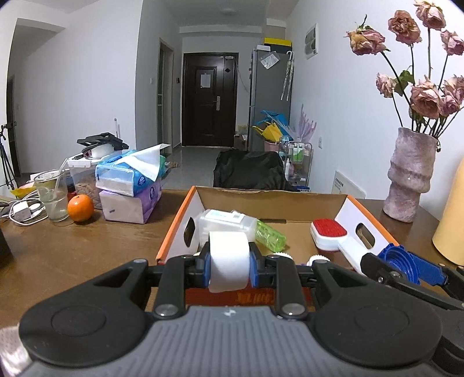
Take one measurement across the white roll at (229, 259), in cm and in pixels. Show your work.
Physical span ≈ 3.9 cm
Edge pixels: (228, 291), (230, 231)
Span in the image = √((230 - 228)² + (291 - 231)²) = 60 px
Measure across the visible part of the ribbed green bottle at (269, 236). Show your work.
Physical span ≈ 3.3 cm
Edge pixels: (263, 246), (274, 229)
Span in the image = √((274 - 263)² + (246 - 229)²) = 20 px
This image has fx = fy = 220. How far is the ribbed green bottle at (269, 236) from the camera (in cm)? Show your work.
Depth = focal length · physical span / span in the image = 220 · 3.3 / 20 = 36.3 cm
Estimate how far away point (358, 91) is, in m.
1.064
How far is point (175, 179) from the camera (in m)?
2.769
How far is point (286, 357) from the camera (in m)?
0.040
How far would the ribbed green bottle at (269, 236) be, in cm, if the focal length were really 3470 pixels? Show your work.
Depth = focal length · physical span / span in the image = 3470 · 3.3 / 20 = 572.5 cm
